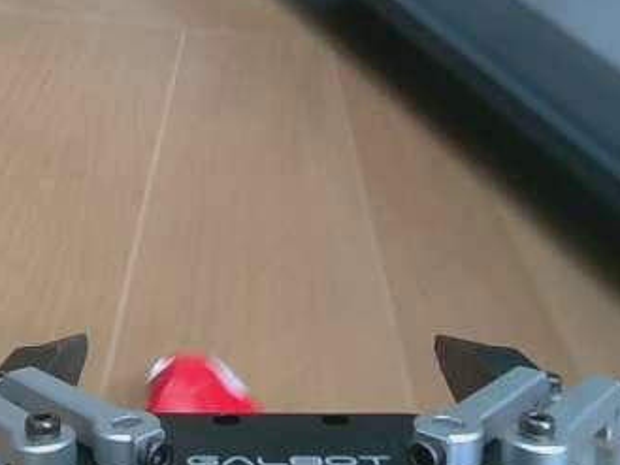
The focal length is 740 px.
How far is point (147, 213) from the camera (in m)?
0.357
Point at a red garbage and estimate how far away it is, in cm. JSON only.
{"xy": [198, 384], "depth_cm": 22.9}
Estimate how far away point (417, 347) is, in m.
0.378
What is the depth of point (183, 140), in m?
0.431
